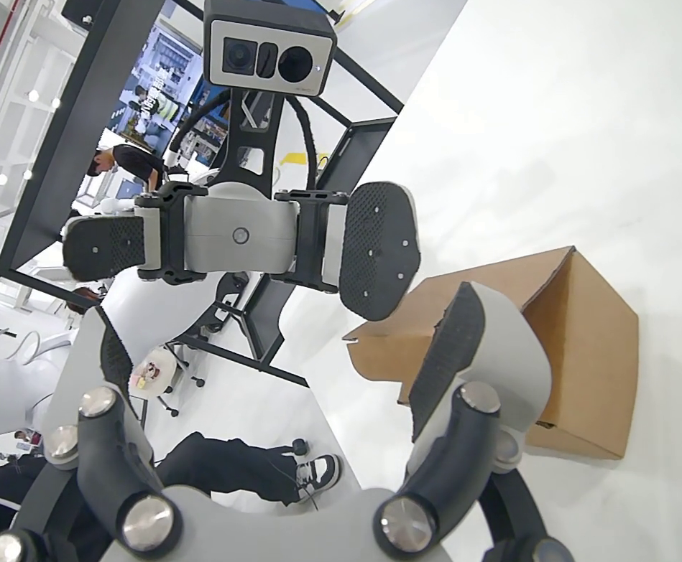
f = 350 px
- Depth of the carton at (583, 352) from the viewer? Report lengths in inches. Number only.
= 6.5
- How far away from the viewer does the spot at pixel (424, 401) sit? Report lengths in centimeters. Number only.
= 8.7
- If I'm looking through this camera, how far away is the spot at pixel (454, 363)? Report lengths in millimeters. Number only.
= 87
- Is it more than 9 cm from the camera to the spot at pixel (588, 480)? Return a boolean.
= true
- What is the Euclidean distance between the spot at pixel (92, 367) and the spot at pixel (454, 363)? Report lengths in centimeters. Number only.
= 8.9
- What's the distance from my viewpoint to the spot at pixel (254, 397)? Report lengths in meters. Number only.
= 1.577
